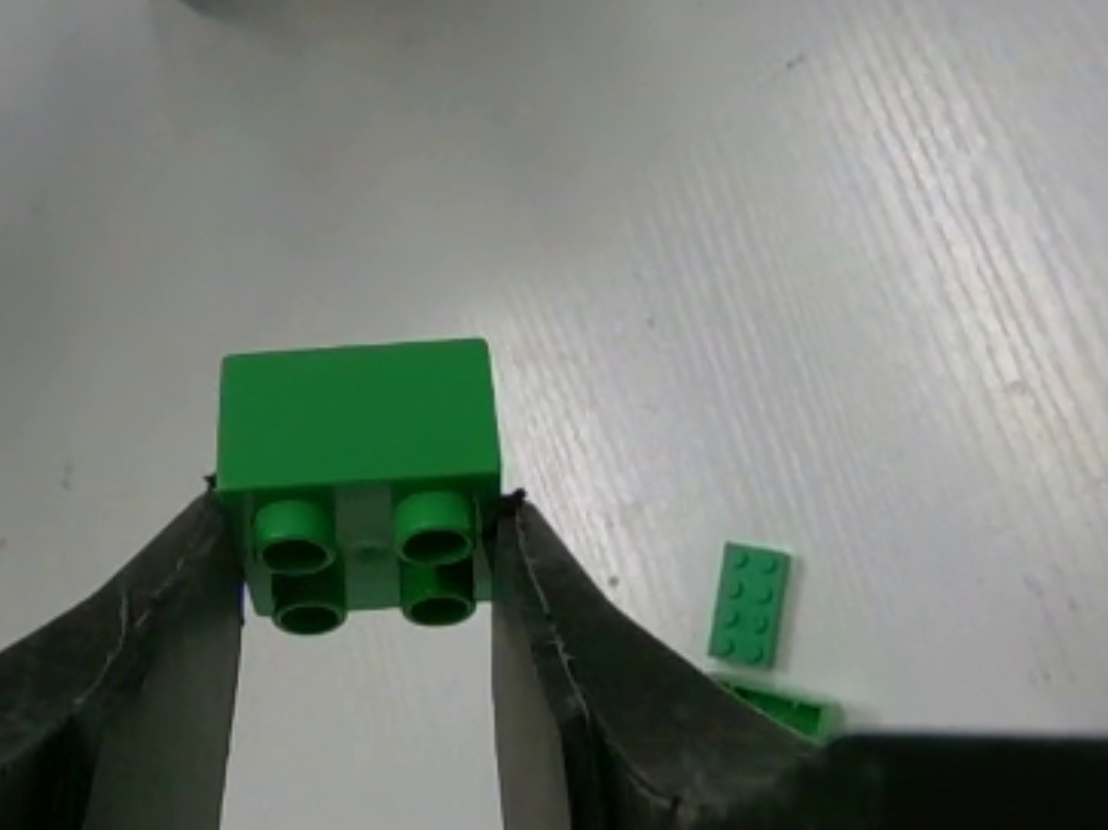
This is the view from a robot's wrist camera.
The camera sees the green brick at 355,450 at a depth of 134 mm.
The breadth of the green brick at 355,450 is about 31 mm.
